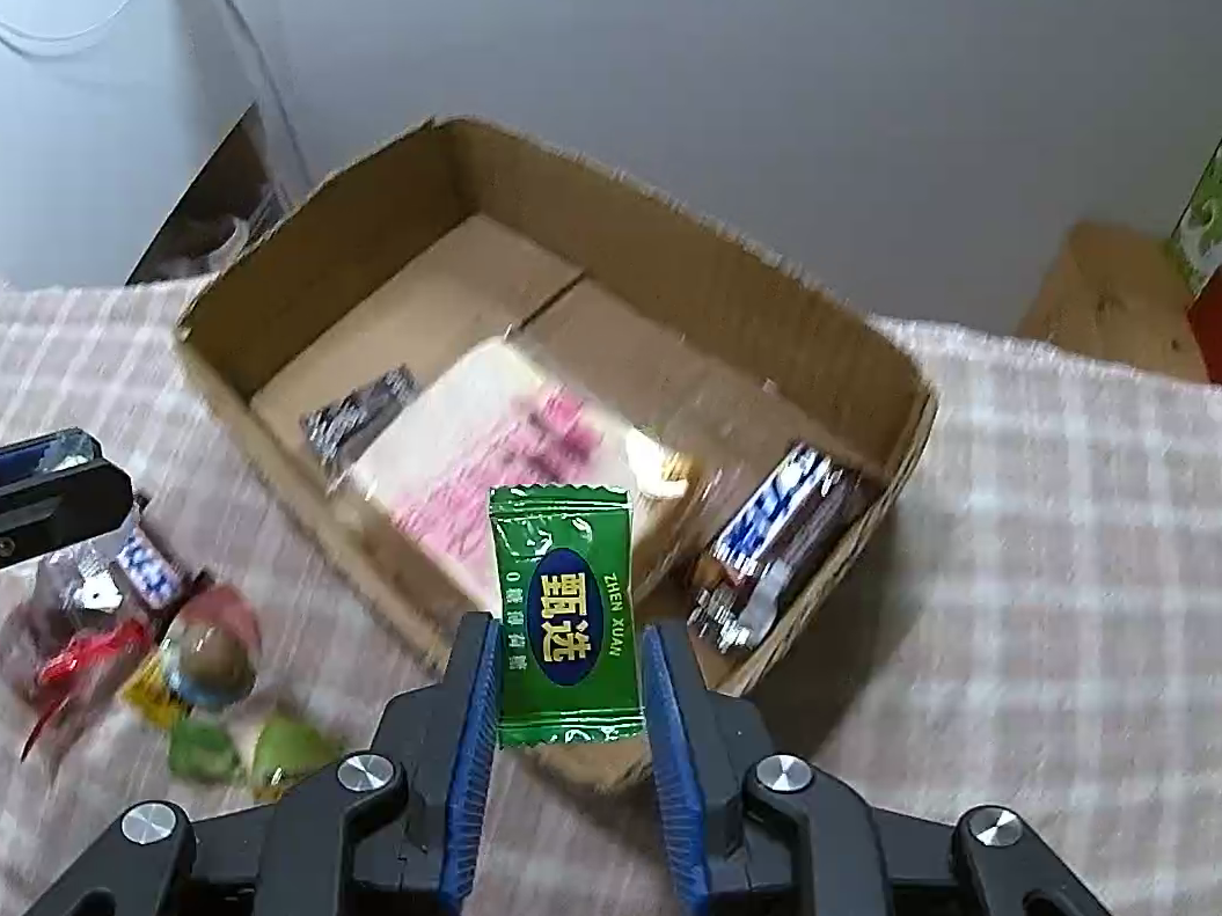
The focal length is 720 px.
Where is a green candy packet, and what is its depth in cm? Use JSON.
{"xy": [563, 612], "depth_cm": 11.9}
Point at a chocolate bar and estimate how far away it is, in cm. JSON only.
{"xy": [149, 565], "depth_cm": 26.1}
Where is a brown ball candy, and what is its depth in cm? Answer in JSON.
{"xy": [213, 664], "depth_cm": 24.0}
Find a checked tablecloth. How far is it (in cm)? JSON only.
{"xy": [1082, 558], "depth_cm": 22.6}
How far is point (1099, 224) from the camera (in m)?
0.61
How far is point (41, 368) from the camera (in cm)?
36.1
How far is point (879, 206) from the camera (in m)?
0.69
